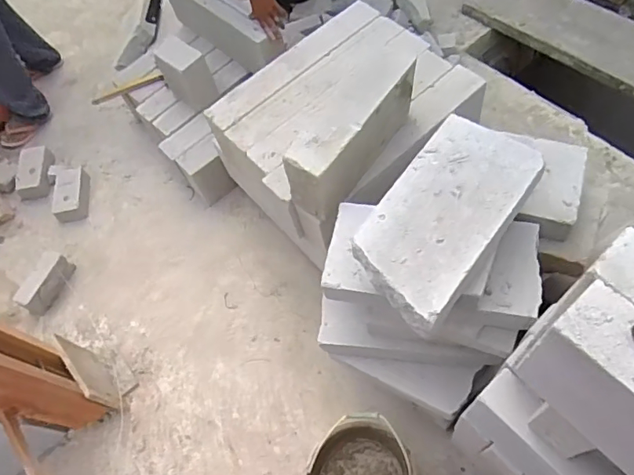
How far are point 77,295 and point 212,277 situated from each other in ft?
1.41

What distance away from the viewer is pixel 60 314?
5.336 feet

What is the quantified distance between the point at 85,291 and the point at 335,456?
0.96 meters

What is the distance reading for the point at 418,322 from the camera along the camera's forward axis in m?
0.81

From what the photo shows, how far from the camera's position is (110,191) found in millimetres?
1806

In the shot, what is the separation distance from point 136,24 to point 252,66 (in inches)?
27.72

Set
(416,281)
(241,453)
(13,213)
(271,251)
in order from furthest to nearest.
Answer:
1. (13,213)
2. (271,251)
3. (241,453)
4. (416,281)

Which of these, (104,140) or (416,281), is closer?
(416,281)

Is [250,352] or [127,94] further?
[127,94]

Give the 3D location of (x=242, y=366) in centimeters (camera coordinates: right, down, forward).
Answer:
(-22.1, 38.1, 150.0)

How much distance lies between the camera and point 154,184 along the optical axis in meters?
1.81

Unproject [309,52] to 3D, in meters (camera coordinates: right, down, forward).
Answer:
(-0.020, -0.514, 1.407)

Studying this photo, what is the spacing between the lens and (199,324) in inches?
62.41

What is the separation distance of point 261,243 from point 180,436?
0.62 meters

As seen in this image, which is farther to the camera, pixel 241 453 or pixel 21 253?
pixel 21 253

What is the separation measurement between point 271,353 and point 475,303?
0.79m

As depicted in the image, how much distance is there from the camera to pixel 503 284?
3.038 feet

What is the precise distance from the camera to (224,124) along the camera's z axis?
131.1 cm

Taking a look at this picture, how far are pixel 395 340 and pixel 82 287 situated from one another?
1069 millimetres

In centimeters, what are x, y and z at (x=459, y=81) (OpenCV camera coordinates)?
(35.7, -39.0, 125.6)

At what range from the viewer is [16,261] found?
173.0 cm

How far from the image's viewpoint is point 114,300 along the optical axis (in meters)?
1.64

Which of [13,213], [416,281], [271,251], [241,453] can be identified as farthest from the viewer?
[13,213]
